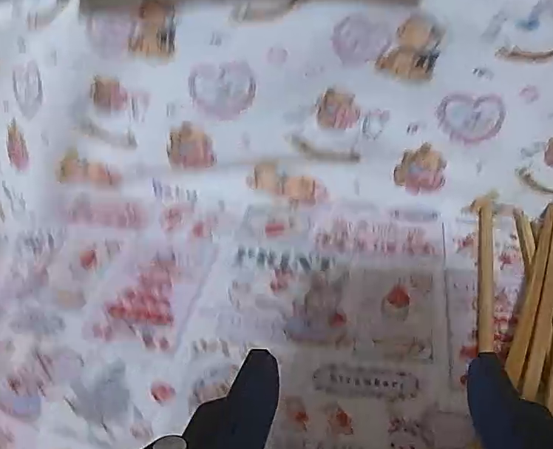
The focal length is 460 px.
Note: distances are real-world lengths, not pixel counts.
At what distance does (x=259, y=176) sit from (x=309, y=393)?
133 millimetres

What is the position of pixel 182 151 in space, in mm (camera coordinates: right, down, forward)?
(-56, -42, 261)

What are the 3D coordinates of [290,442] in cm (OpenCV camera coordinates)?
(0.3, 8.3, 16.1)

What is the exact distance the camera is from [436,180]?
24.9 cm

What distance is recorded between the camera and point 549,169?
0.753 ft

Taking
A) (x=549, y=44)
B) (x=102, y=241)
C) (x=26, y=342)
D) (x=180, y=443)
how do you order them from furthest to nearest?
(x=102, y=241) > (x=26, y=342) > (x=549, y=44) > (x=180, y=443)

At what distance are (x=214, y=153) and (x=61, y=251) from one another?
0.114 metres

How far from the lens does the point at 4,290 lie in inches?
10.07

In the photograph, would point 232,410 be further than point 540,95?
No

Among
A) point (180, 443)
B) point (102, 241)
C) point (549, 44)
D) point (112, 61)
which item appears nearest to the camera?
point (180, 443)

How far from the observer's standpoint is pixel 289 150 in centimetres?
25.1

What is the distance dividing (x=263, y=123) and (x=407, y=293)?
0.117 meters

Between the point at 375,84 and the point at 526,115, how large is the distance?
8.4 centimetres

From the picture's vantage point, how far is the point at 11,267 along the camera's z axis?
27.5 cm

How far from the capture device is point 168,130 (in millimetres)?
253

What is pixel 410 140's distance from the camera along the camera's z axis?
23.7 centimetres

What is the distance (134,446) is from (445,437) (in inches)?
4.90

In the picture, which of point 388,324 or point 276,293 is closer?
point 388,324

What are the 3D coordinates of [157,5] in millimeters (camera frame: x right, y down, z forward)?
(-64, -108, 205)

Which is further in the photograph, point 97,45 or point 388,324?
point 97,45

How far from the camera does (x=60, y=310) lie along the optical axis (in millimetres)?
223

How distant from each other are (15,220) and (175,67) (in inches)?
7.21

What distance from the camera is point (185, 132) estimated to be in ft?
0.828
